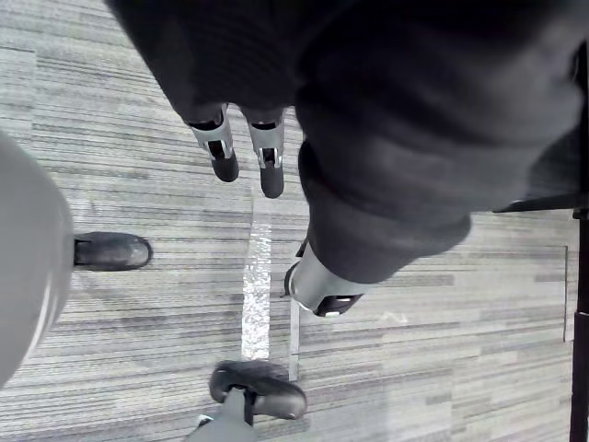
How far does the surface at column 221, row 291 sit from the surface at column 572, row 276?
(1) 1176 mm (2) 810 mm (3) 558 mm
(1)
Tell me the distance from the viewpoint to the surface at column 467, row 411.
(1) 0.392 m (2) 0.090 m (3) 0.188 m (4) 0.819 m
(4)
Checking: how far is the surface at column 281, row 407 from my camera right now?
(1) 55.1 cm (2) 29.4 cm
(1)
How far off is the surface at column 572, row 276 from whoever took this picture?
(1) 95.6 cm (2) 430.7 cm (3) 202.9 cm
(1)
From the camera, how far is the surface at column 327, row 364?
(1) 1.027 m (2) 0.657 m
(2)
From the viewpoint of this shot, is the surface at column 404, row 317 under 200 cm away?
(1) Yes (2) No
(1)
